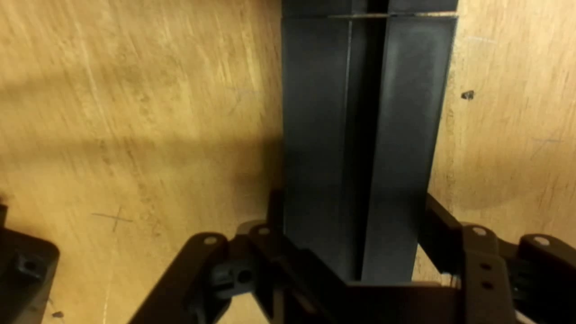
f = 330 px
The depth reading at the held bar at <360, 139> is 144 mm.
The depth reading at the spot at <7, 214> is 158 mm.
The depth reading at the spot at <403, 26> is 117 mm.
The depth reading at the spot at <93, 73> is 134 mm.
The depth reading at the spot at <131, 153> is 149 mm.
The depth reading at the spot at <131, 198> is 159 mm.
